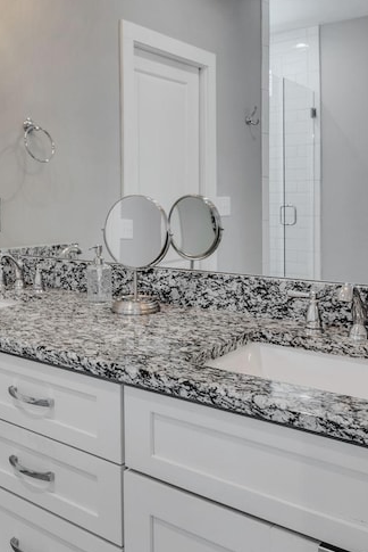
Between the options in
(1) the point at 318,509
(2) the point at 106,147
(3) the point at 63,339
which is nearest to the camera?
(1) the point at 318,509

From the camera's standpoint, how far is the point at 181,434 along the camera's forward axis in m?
1.08

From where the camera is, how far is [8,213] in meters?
2.18

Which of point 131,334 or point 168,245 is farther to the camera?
point 168,245

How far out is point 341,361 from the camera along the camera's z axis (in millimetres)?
1273

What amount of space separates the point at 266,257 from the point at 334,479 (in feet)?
2.49

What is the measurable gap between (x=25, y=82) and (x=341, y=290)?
4.45 ft

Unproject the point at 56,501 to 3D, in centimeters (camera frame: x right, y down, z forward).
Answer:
(-27, 47, 127)

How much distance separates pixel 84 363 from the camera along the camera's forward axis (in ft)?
3.84

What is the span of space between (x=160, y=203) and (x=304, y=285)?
1.61ft

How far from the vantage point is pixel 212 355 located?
1.28 meters

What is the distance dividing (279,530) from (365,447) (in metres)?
0.21

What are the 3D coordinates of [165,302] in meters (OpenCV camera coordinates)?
(-0.06, 0.07, 1.80)

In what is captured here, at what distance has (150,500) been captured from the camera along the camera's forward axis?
3.66ft

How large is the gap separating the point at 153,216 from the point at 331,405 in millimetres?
940

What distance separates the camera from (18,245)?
2168mm

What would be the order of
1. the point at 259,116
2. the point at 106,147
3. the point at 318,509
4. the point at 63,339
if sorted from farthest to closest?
the point at 106,147, the point at 259,116, the point at 63,339, the point at 318,509

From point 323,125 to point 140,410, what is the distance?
85 centimetres

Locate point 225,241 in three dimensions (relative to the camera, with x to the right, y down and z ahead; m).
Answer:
(0.11, -0.10, 1.67)

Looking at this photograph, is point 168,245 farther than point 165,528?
Yes

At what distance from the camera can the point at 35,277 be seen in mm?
2071

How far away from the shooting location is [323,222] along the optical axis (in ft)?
4.96

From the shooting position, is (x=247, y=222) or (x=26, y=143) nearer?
(x=247, y=222)
